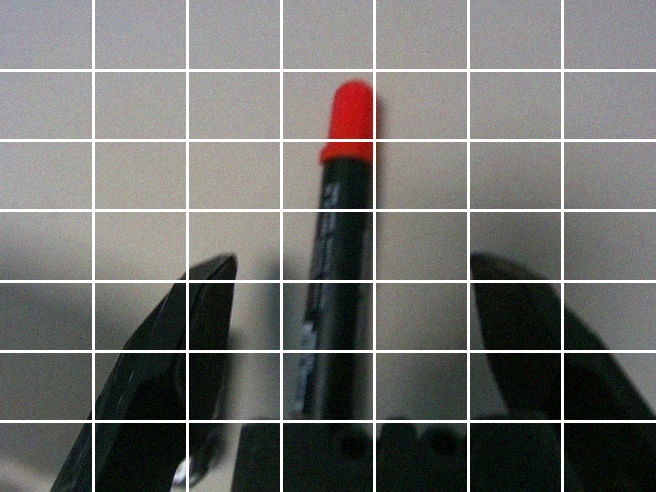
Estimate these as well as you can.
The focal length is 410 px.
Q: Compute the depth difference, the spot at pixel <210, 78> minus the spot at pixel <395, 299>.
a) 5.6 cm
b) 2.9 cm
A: b
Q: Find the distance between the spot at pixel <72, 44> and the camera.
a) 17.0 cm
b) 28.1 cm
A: a
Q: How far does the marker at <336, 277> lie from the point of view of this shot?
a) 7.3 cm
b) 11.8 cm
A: b
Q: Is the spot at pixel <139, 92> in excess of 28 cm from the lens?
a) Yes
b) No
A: b
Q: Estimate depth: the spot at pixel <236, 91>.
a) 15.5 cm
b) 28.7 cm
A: a
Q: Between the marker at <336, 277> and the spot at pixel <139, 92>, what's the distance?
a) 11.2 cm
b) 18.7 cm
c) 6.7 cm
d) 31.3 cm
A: a
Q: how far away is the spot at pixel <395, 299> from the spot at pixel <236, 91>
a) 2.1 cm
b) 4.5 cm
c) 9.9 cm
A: c
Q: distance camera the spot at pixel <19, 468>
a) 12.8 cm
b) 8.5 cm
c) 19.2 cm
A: a
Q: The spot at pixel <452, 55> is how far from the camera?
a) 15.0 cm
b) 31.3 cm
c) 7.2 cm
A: a
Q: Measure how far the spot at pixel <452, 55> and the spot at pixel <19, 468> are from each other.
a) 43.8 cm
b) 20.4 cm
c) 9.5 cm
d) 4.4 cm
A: b
